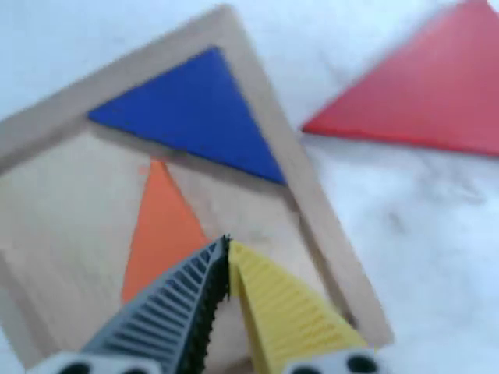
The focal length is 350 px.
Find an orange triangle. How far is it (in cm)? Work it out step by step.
Position in the image: (161, 231)
Edge pixels: (135, 231), (203, 247)
Size in pixels = √((203 - 135)² + (247 - 231)²) = 70 px
Real size ≈ 2.4 cm
Depth = focal length · real size / size in pixels = 350 · 2.4 / 70 = 12.0 cm
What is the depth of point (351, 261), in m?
0.116
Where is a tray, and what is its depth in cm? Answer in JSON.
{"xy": [313, 195], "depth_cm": 11.4}
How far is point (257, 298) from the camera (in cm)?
9.5
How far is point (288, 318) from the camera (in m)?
0.088
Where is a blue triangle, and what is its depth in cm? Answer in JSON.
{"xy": [191, 112], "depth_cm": 11.3}
